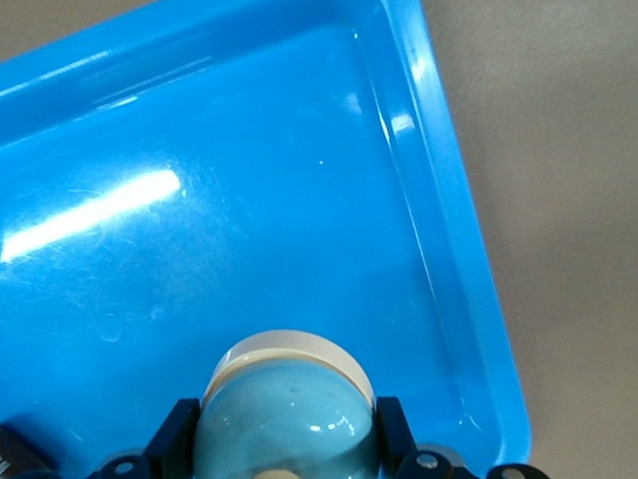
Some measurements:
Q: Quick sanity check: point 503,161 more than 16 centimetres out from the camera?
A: yes
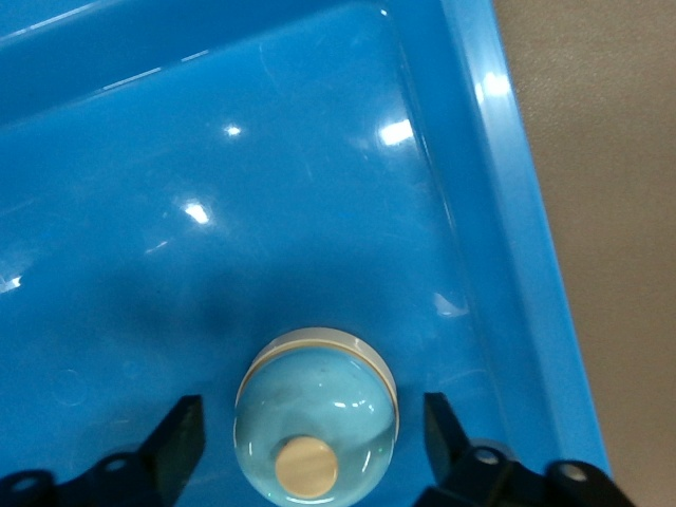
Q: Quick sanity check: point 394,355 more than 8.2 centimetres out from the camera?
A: yes
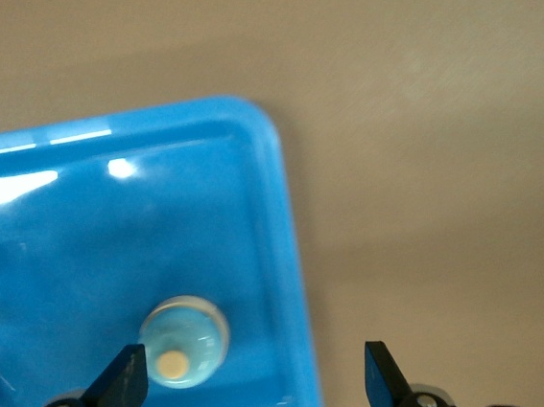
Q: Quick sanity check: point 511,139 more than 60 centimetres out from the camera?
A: no
